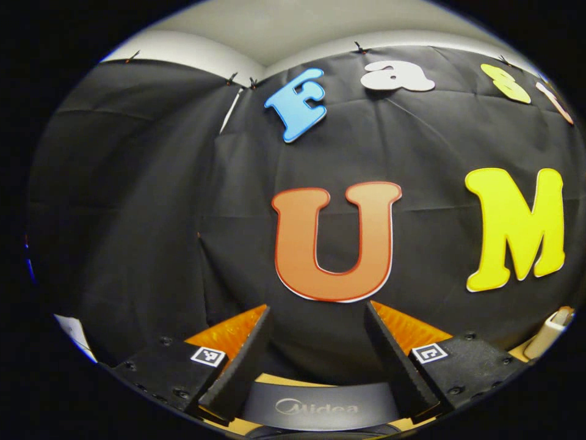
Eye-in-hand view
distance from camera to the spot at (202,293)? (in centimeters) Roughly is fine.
approximately 52 cm
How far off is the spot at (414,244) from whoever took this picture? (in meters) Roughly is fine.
approximately 0.31 m
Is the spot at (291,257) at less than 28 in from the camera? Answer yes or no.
yes
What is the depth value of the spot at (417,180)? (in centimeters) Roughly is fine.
approximately 32 cm
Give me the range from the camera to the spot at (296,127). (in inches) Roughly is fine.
approximately 20 in
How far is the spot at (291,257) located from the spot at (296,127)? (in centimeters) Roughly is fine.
approximately 41 cm
